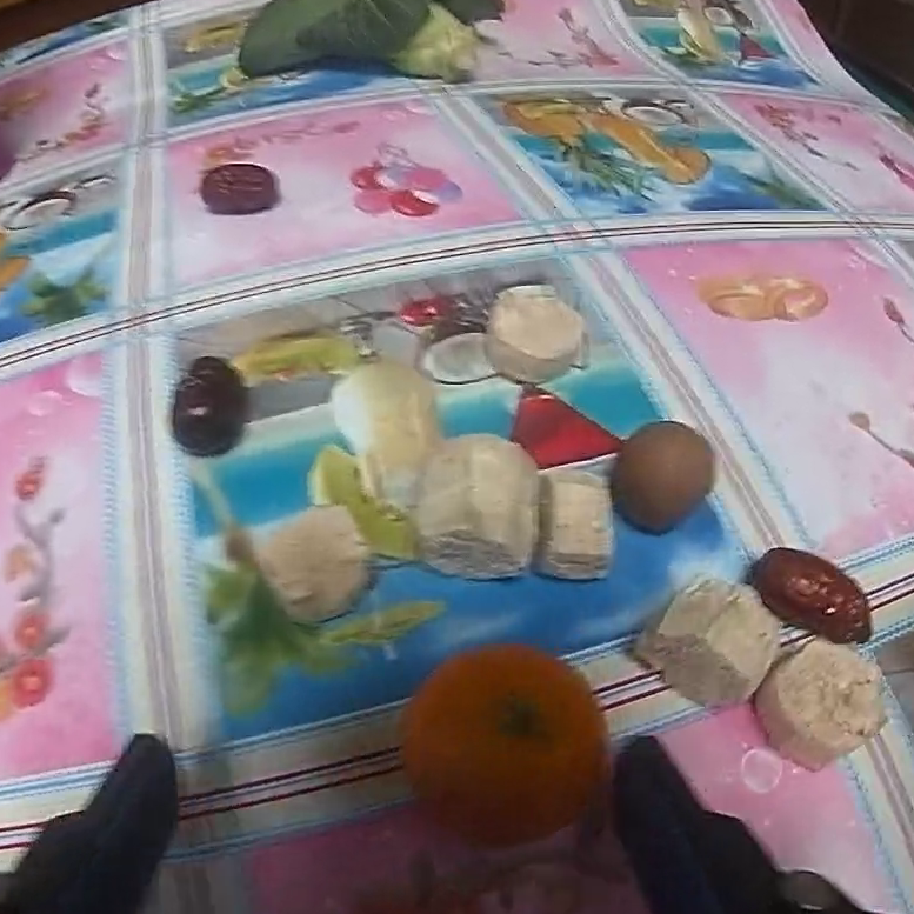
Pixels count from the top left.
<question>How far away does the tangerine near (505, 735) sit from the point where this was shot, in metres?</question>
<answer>0.109 meters</answer>
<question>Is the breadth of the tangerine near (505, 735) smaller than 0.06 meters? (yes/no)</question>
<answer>Yes</answer>
